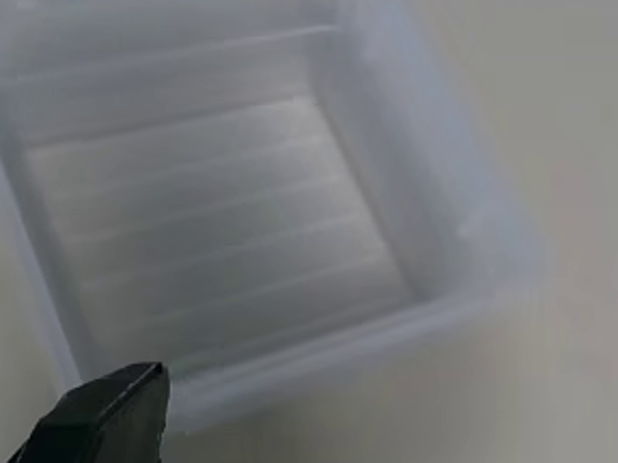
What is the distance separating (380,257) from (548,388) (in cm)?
6.3

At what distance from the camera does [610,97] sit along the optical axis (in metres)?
0.32

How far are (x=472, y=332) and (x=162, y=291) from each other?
9.0 cm

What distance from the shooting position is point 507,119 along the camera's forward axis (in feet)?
0.97

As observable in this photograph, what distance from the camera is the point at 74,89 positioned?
260 mm

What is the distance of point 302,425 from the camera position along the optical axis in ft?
0.74

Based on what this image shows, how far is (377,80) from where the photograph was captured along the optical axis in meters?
0.28

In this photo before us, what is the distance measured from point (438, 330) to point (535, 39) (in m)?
0.14

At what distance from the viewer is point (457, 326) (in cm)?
24.5

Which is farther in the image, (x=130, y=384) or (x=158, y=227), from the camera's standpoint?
(x=158, y=227)

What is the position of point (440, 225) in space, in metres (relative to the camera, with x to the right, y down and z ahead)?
(0.040, -0.002, 0.259)

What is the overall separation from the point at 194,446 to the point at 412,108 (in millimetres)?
127

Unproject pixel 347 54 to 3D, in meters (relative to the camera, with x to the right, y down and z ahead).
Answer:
(0.013, -0.056, 0.283)

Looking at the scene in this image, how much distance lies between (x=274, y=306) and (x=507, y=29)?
0.508 feet

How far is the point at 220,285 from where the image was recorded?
0.776 feet

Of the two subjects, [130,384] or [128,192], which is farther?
[128,192]

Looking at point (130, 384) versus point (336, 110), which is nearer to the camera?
point (130, 384)

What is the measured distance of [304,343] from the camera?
0.751ft

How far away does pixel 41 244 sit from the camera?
24.1 cm

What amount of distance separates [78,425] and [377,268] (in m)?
0.16

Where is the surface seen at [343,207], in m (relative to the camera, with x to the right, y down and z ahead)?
(0.010, -0.007, 0.259)
